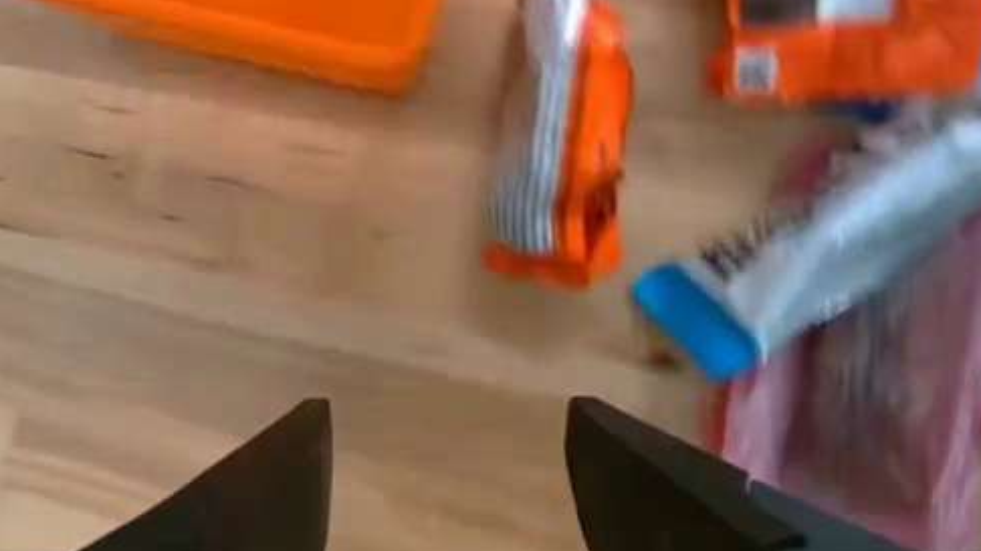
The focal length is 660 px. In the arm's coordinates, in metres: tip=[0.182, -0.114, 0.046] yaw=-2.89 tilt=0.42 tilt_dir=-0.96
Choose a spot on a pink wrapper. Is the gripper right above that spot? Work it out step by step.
Pink wrapper: pixel (868, 382)
Where the gripper would land: (476, 393)
Error right in the image ~ 0.091 m
Error up in the image ~ 0.004 m
Image right, in the arm's axes = (cos(yaw), sin(yaw)) = (cos(-2.89), sin(-2.89)) = (-0.969, -0.249)
Image up, in the arm's axes = (-sin(yaw), cos(yaw)) = (0.249, -0.969)
Move = error right * image right + error up * image up = 0.091 * (-0.969, -0.249) + 0.004 * (0.249, -0.969) = (-0.087, -0.027) m
Target = tip + move = (0.182, -0.114) + (-0.087, -0.027) = (0.095, -0.141) m
Length of the move = sqrt((-0.087)**2 + (-0.027)**2) = 0.091 m
Lined up (within 0.02 m)? 0.091 >= 0.02, so no
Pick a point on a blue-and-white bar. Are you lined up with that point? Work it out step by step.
Blue-and-white bar: pixel (838, 243)
Where the gripper would land: (476, 393)
Error right in the image ~ 0.077 m
Error up in the image ~ 0.034 m
Image right, in the arm's axes = (cos(yaw), sin(yaw)) = (cos(-2.89), sin(-2.89)) = (-0.969, -0.249)
Image up, in the arm's axes = (-sin(yaw), cos(yaw)) = (0.249, -0.969)
Move = error right * image right + error up * image up = 0.077 * (-0.969, -0.249) + 0.034 * (0.249, -0.969) = (-0.066, -0.052) m
Target = tip + move = (0.182, -0.114) + (-0.066, -0.052) = (0.116, -0.166) m
Length of the move = sqrt((-0.066)**2 + (-0.052)**2) = 0.084 m
Lined up (within 0.02 m)? 0.084 >= 0.02, so no
